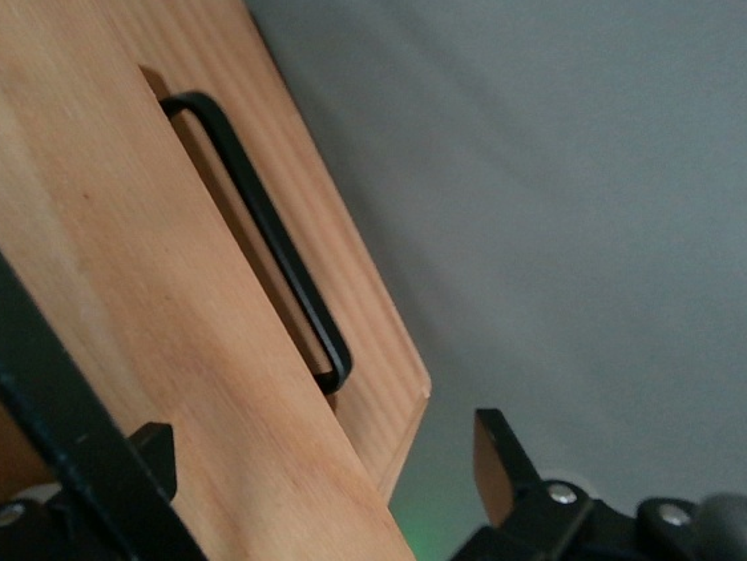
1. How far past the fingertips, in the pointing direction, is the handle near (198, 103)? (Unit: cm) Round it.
9 cm from the fingertips.
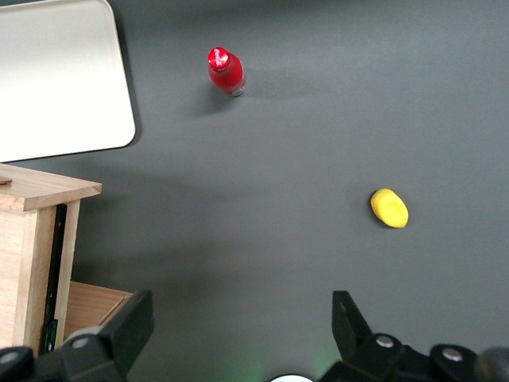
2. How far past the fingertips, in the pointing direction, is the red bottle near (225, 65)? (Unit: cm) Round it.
27 cm from the fingertips.
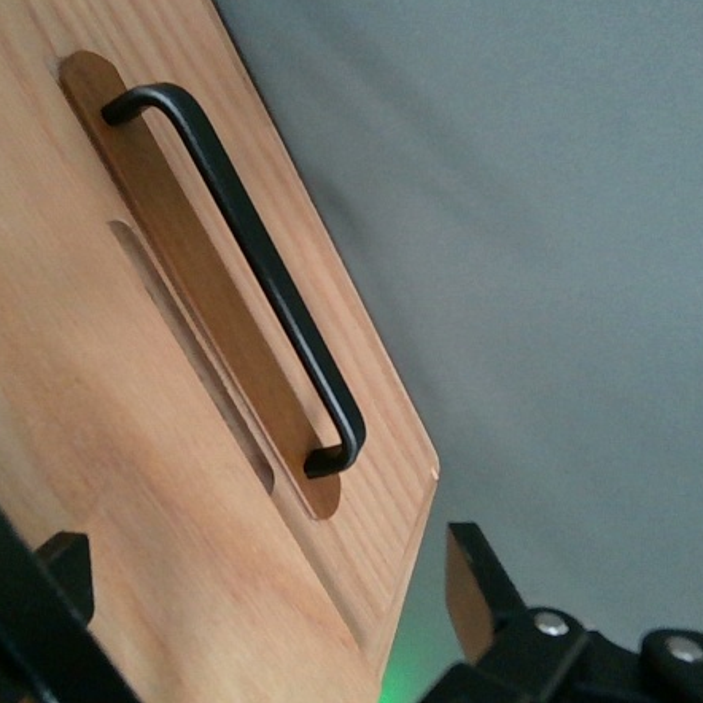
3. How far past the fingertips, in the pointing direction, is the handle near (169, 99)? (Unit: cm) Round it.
7 cm from the fingertips.
